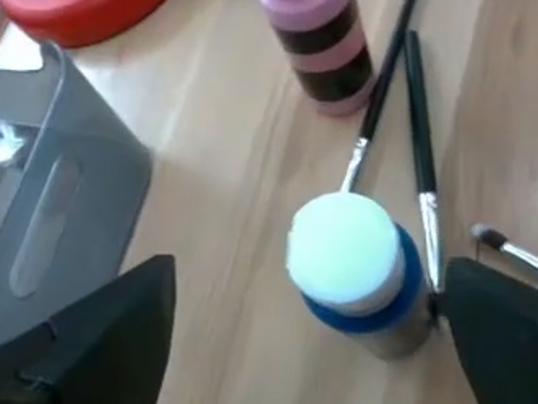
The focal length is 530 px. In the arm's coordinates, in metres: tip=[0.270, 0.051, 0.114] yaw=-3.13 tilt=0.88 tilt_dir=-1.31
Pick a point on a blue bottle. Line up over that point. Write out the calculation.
Blue bottle: at (355, 270)
Where the gripper would land: (325, 310)
Offset right in the image ≈ 0.008 m
Offset up in the image ≈ 0.008 m
Image right, in the arm's axes = (cos(yaw), sin(yaw)) = (cos(-3.13), sin(-3.13)) = (-1.000, -0.012)
Image up, in the arm's axes = (-sin(yaw), cos(yaw)) = (0.012, -1.000)
Move = offset right × image right + offset up × image up = 0.008 × (-1.000, -0.012) + 0.008 × (0.012, -1.000) = (-0.008, -0.008) m
New position = tip + move = (0.270, 0.051) + (-0.008, -0.008) = (0.262, 0.043) m
Length of the move = √((-0.008)² + (-0.008)²) = 0.011 m
Lined up to begin with (within 0.02 m)? 0.011 < 0.02, so yes
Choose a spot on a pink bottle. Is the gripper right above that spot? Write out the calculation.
Pink bottle: at (310, 5)
Where the gripper would land: (325, 310)
Offset right in the image ≈ -0.001 m
Offset up in the image ≈ 0.112 m
Image right, in the arm's axes = (cos(yaw), sin(yaw)) = (cos(-3.13), sin(-3.13)) = (-1.000, -0.012)
Image up, in the arm's axes = (-sin(yaw), cos(yaw)) = (0.012, -1.000)
Move = offset right × image right + offset up × image up = -0.001 × (-1.000, -0.012) + 0.112 × (0.012, -1.000) = (0.002, -0.112) m
New position = tip + move = (0.270, 0.051) + (0.002, -0.112) = (0.272, -0.061) m
Length of the move = √(0.002² + (-0.112)²) = 0.112 m
Lined up (within 0.02 m)? 0.112 ≥ 0.02, so no
